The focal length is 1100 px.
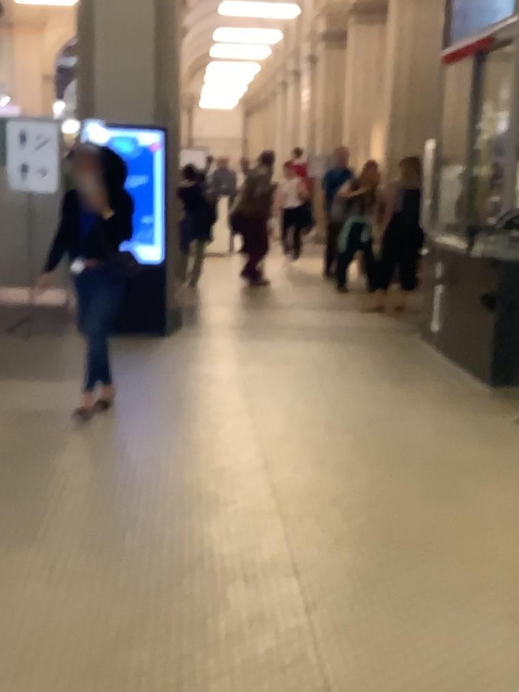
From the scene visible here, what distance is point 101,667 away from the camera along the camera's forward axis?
3207 millimetres

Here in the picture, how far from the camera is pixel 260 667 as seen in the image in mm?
3232

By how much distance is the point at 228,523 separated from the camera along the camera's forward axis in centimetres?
448

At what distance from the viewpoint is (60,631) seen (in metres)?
3.45

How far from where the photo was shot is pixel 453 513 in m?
4.71

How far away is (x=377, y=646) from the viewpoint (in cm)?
340

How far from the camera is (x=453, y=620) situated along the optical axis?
3.62 meters
